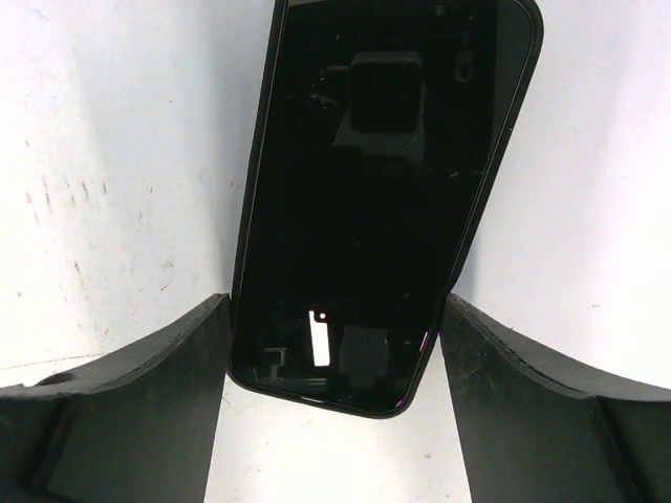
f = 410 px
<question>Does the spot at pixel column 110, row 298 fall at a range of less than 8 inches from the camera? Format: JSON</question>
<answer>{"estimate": true}</answer>
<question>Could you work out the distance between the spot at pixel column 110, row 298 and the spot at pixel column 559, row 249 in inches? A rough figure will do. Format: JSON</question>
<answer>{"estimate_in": 7}</answer>
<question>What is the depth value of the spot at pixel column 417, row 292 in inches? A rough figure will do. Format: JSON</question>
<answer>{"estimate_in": 6}</answer>
